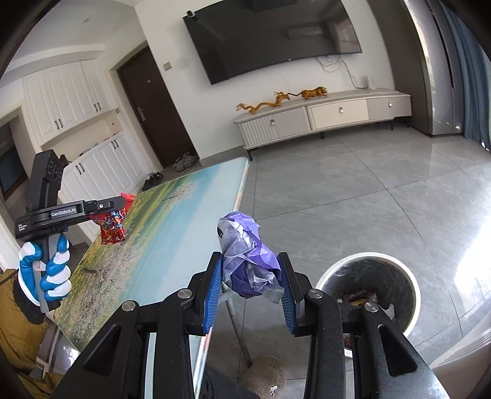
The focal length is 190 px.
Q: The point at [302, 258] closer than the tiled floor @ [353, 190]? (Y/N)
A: Y
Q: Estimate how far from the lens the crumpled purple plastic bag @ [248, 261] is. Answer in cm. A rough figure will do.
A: 11
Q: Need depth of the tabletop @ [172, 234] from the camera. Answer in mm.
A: 360
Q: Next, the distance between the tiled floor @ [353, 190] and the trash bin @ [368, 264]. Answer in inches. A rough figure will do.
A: 27
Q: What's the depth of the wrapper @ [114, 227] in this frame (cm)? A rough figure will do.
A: 21
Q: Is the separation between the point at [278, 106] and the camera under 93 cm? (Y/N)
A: N
